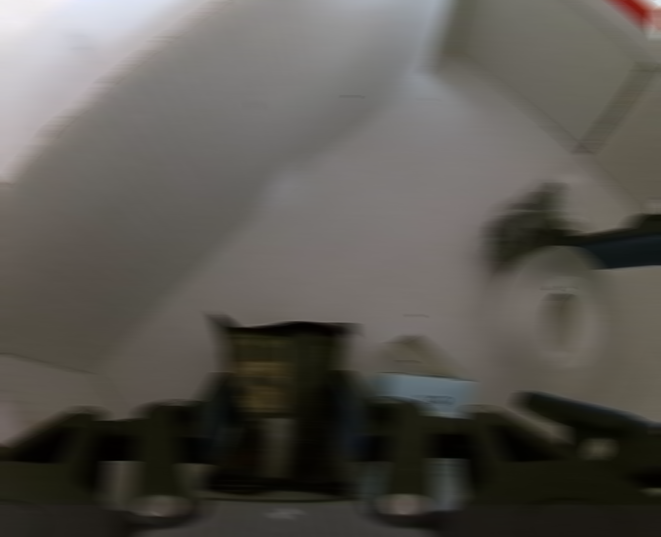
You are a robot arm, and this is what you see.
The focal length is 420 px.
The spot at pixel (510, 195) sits 215 millimetres from the camera.
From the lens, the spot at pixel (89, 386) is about 170 millimetres away.
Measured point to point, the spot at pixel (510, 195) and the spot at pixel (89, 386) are 231 millimetres apart.
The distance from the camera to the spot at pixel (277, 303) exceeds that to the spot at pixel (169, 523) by 145 millimetres.
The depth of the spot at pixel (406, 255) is 207 millimetres.
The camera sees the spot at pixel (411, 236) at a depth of 210 millimetres.
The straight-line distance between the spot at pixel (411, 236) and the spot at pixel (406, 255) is 10 millimetres.
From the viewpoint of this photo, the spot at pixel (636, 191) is 207 millimetres away.
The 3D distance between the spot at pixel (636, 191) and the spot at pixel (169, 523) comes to 274 millimetres.
